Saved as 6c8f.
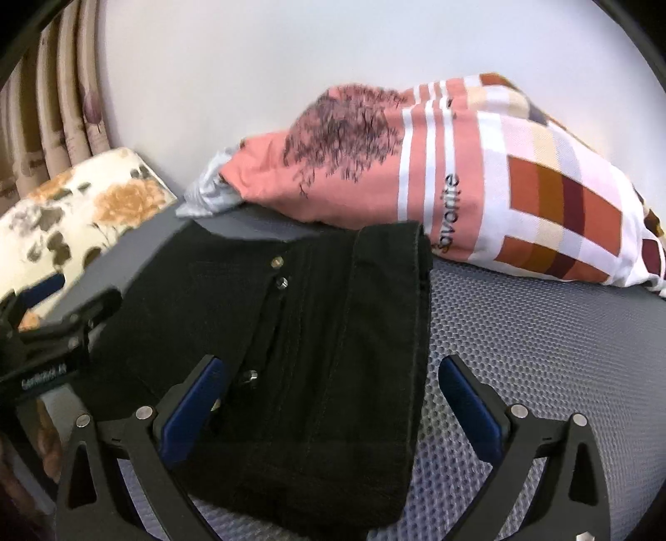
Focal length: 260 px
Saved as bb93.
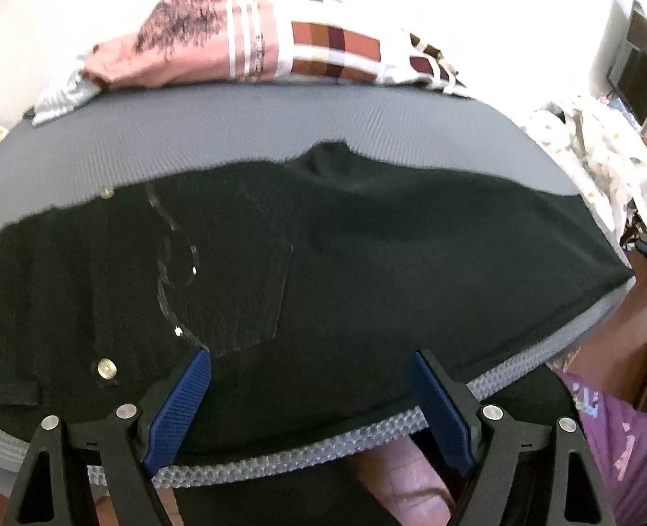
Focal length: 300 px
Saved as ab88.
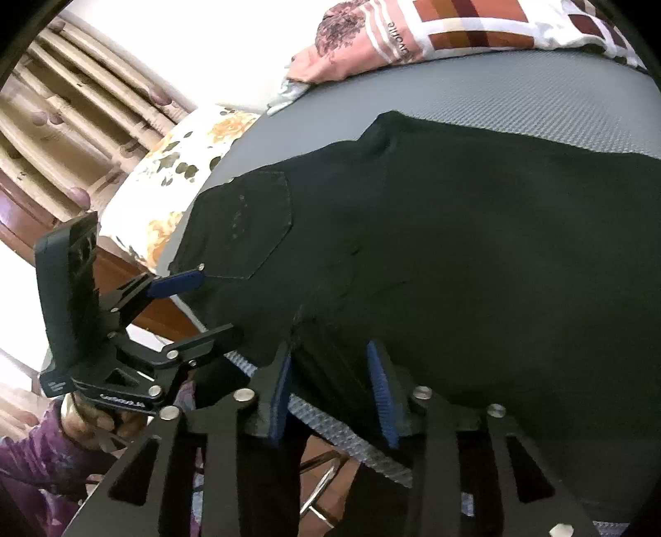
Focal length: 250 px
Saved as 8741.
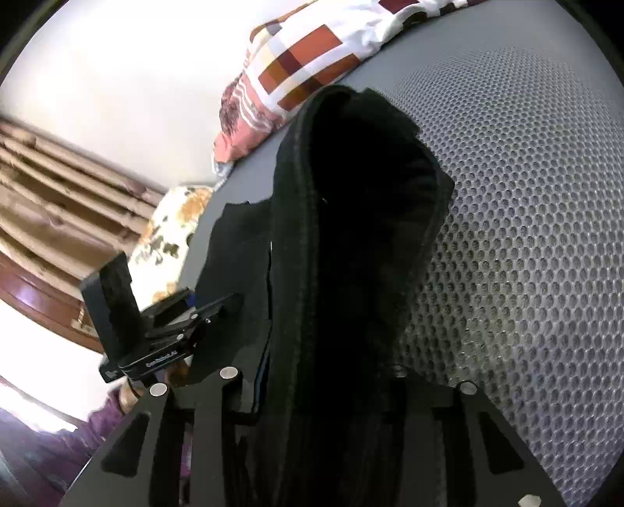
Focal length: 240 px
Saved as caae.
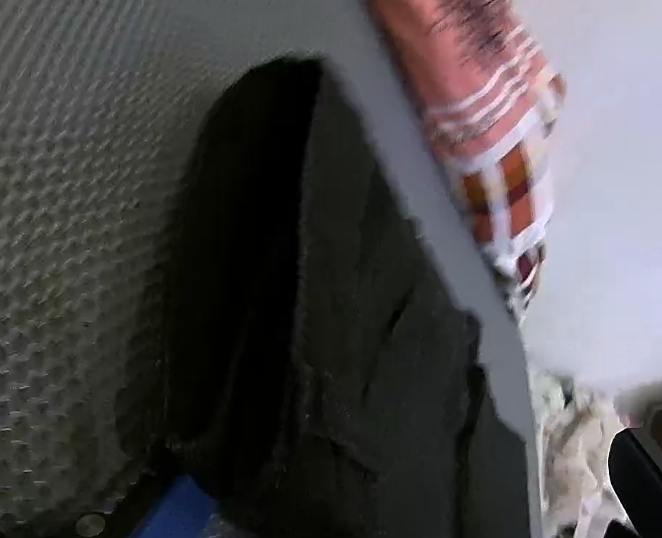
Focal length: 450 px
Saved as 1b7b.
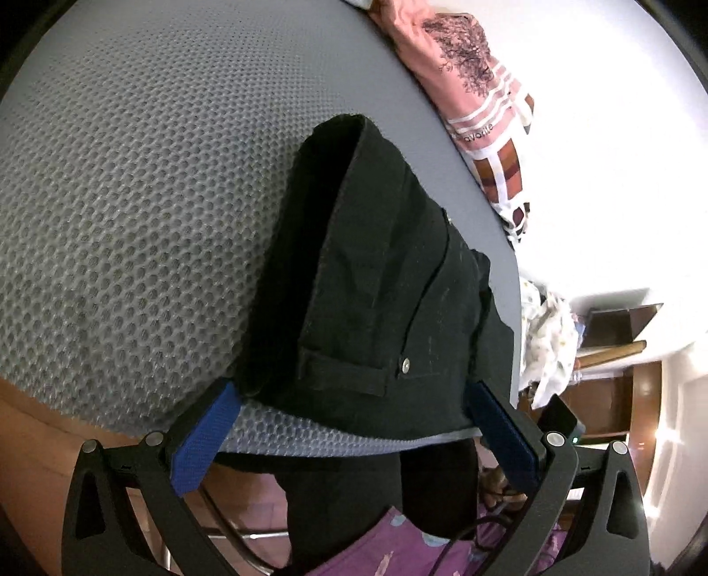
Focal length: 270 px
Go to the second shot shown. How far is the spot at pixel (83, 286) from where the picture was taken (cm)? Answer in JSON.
{"answer_cm": 13.8}
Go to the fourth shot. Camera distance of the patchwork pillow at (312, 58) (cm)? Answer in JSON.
{"answer_cm": 29.8}
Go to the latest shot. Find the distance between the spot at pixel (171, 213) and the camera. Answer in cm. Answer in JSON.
{"answer_cm": 10.8}
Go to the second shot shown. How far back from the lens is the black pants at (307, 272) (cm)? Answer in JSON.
{"answer_cm": 20.5}
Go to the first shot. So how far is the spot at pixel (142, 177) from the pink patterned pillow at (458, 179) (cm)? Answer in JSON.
{"answer_cm": 67.3}
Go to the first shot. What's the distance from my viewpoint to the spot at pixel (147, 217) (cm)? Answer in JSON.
{"answer_cm": 43.8}
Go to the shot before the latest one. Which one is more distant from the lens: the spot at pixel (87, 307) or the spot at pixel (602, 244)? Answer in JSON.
{"answer": "spot at pixel (602, 244)"}
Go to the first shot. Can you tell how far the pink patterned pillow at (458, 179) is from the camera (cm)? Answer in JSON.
{"answer_cm": 18.8}
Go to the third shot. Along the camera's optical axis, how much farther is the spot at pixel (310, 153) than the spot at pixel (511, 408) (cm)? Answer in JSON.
{"answer_cm": 14.4}
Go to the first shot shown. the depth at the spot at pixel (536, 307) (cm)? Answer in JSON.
{"answer_cm": 18.1}
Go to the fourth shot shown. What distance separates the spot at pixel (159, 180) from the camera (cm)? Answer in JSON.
{"answer_cm": 102.1}
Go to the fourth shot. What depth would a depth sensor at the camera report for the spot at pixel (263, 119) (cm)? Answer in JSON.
{"answer_cm": 42.8}
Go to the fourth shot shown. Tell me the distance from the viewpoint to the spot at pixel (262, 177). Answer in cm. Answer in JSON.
{"answer_cm": 40.5}
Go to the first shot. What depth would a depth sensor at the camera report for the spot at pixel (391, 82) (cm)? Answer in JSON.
{"answer_cm": 28.9}
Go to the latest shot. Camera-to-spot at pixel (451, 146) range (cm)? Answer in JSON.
{"answer_cm": 46.0}
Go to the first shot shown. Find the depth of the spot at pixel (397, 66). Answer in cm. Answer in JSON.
{"answer_cm": 26.9}
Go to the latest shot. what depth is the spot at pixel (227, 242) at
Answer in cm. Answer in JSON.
{"answer_cm": 13.2}
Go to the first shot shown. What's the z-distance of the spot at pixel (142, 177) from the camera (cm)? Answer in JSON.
{"answer_cm": 47.3}
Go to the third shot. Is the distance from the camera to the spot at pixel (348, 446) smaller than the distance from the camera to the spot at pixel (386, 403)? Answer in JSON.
{"answer": false}
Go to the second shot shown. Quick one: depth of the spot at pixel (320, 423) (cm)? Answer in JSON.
{"answer_cm": 15.1}
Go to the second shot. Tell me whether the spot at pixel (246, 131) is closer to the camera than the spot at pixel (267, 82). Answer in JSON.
{"answer": true}
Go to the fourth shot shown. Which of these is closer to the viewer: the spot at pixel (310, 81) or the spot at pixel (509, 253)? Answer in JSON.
{"answer": "spot at pixel (509, 253)"}
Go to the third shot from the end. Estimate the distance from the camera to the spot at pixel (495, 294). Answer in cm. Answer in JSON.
{"answer_cm": 8.9}
